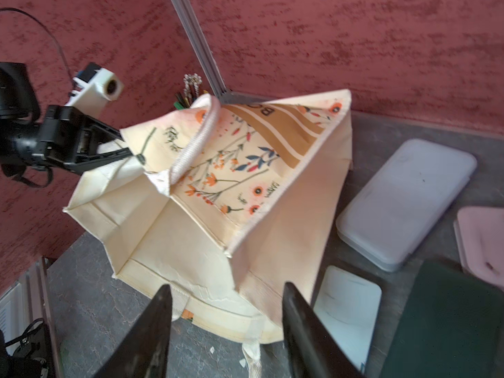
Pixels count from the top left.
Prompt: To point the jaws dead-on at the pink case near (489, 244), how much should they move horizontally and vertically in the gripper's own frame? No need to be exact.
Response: It's 30 centimetres right and 10 centimetres down in the gripper's frame.

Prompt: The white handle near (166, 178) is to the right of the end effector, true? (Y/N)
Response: N

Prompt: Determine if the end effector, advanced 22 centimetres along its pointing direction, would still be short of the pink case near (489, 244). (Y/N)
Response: N

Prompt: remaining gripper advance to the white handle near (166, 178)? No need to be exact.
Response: Roughly 13 centimetres ahead of the tips.

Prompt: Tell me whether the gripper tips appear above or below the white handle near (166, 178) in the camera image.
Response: In the camera image, the gripper tips are below the white handle near (166, 178).

